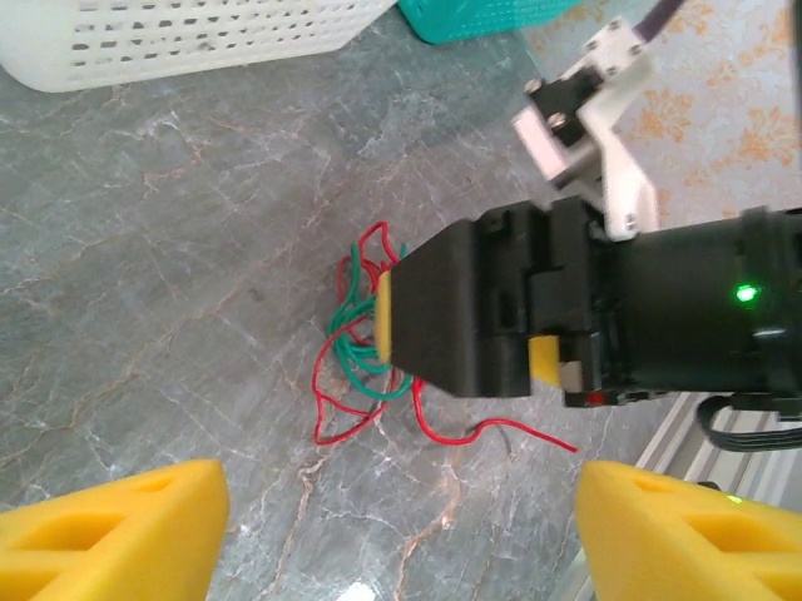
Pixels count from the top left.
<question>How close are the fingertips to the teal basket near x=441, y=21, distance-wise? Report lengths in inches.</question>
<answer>From the fingertips, the distance to the teal basket near x=441, y=21 comes to 14.0 inches.</answer>
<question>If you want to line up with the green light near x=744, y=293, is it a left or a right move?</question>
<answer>With the gripper as reference, the green light near x=744, y=293 sits to the right.</answer>
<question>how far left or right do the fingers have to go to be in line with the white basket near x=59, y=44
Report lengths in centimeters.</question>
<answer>The sideways correction needed to align the end effector with the white basket near x=59, y=44 is 13.1 centimeters to the left.</answer>
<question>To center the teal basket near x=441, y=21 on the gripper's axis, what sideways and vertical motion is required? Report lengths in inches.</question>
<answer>The sideways and vertical offset from the gripper's axis to the teal basket near x=441, y=21 is 1.1 inches to the right and 3.9 inches up.</answer>
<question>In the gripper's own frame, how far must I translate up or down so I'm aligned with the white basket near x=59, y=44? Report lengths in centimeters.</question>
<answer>The up/down move of the end effector in its own frame that lines it up with the white basket near x=59, y=44 is 7.9 centimeters up.</answer>
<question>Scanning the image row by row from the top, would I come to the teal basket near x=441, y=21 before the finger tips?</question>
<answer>Yes.</answer>
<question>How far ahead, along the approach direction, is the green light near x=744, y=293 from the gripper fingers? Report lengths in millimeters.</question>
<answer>Projected onto the approach axis, the distance from the fingertips to the green light near x=744, y=293 comes to 55 millimeters.</answer>
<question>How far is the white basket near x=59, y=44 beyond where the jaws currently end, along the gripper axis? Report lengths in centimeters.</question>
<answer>The axial distance from the jaws to the white basket near x=59, y=44 is 13.9 centimeters.</answer>
